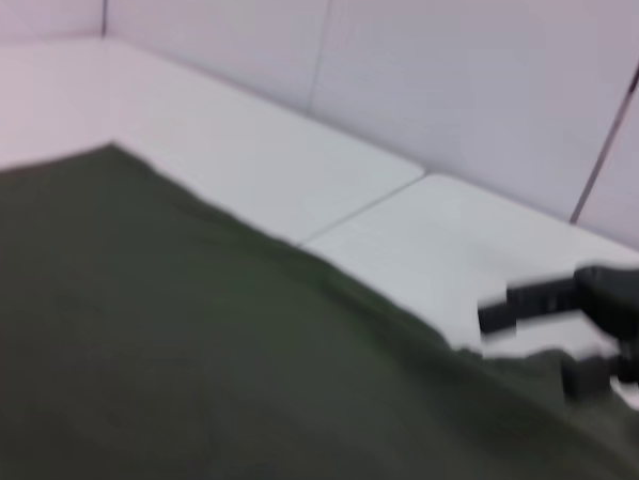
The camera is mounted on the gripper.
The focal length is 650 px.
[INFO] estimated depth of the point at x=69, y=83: 79 cm
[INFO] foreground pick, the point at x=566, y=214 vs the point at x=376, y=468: The point at x=376, y=468
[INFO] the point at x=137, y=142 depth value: 68 cm
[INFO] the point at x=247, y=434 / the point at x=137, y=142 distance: 41 cm
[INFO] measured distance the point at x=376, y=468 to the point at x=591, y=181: 48 cm
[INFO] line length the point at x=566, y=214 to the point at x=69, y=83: 60 cm
